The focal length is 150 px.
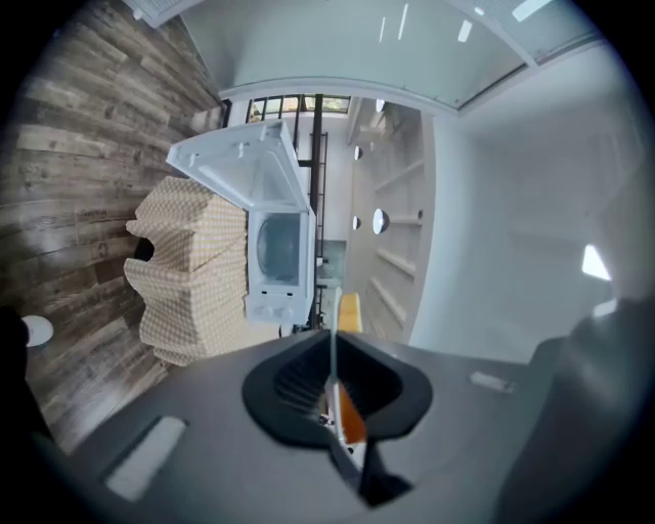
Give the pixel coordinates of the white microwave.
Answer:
[277, 251]

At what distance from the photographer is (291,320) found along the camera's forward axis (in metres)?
0.677

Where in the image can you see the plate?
(335, 349)
